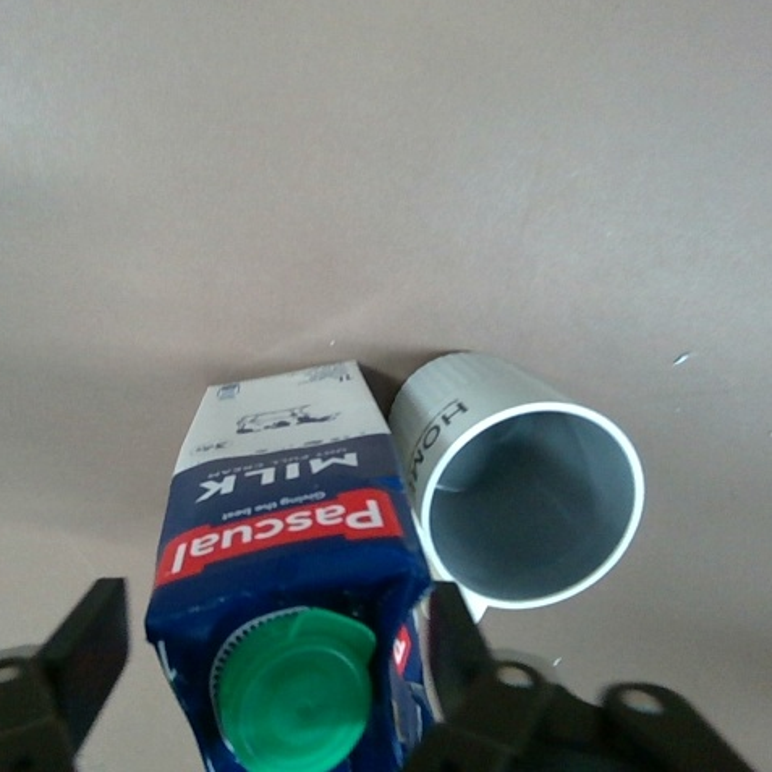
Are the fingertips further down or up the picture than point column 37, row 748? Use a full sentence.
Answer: In the picture, the fingertips appear further up.
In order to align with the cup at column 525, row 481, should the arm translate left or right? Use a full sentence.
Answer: To line up with the cup at column 525, row 481, the gripper must shift right.
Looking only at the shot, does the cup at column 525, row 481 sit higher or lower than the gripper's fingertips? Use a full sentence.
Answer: The cup at column 525, row 481 is higher in the shot.
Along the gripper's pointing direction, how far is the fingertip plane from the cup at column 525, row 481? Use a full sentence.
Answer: The forward distance from the fingertips along the gripper's pointing direction to the cup at column 525, row 481 is 0.135 m.
